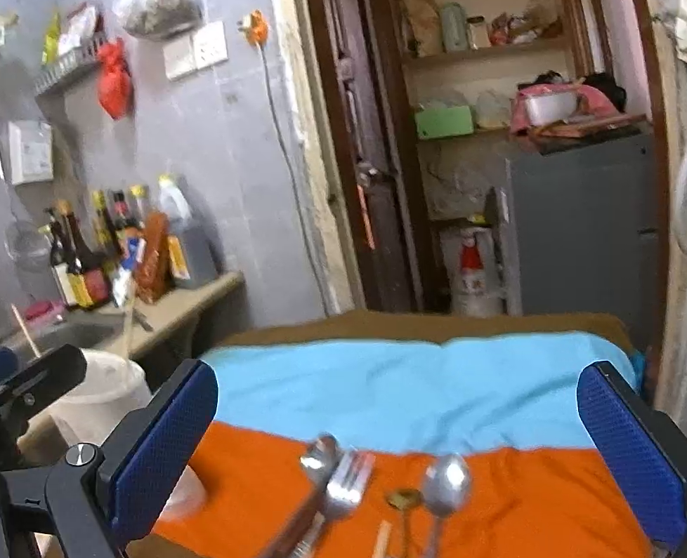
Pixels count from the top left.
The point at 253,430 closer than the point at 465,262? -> yes
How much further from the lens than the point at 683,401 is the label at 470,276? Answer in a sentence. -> Seen from the camera, the label at 470,276 lies further off than the point at 683,401 by about 990 millimetres.
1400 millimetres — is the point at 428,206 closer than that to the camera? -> no
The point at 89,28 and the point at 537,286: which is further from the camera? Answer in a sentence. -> Given the point at 89,28 and the point at 537,286, the farther one from the lens is the point at 537,286.
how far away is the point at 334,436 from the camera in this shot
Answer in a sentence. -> The distance from the camera to the point at 334,436 is 390 millimetres.
